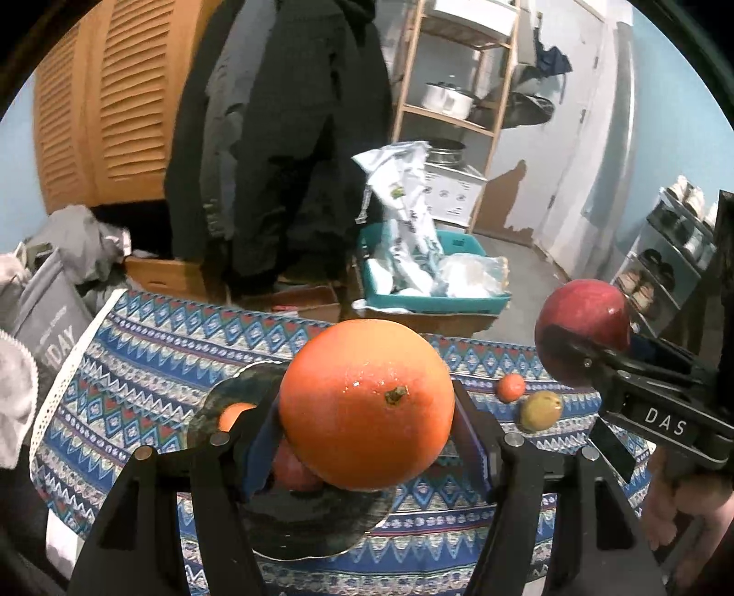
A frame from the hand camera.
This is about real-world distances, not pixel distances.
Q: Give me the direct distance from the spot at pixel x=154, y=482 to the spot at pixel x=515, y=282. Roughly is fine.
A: ~160 cm
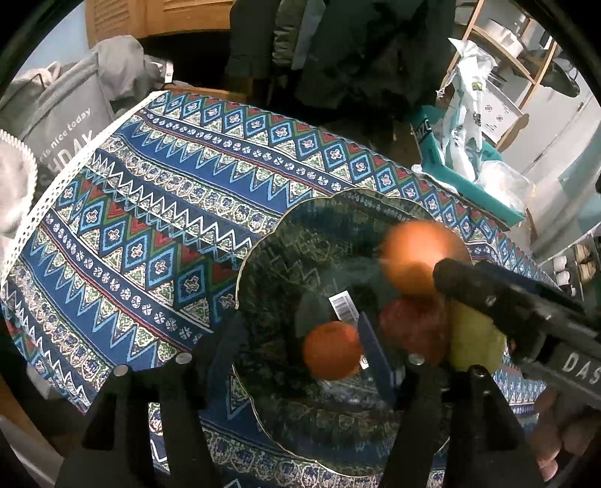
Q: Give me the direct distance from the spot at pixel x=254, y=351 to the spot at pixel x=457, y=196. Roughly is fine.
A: ~47 cm
